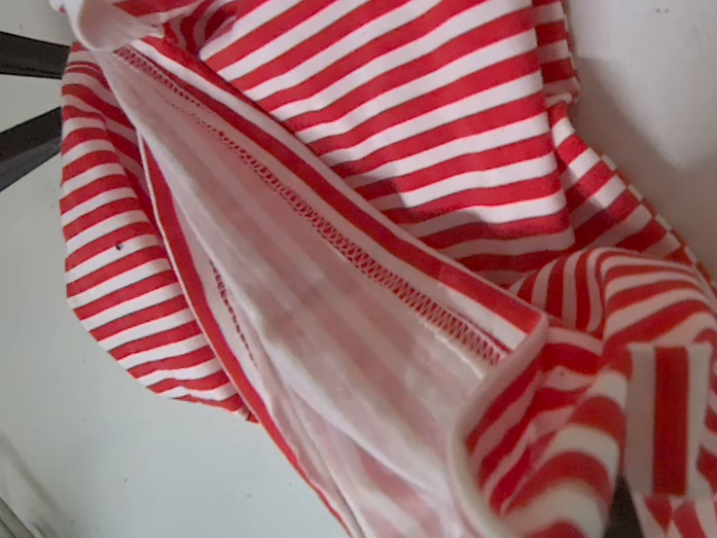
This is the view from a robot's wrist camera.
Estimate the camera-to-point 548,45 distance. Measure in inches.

Approximately 5.9 inches

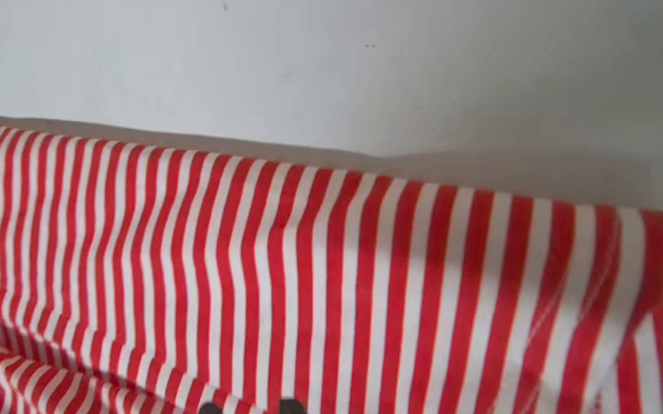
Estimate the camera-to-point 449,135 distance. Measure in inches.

Approximately 5.6 inches

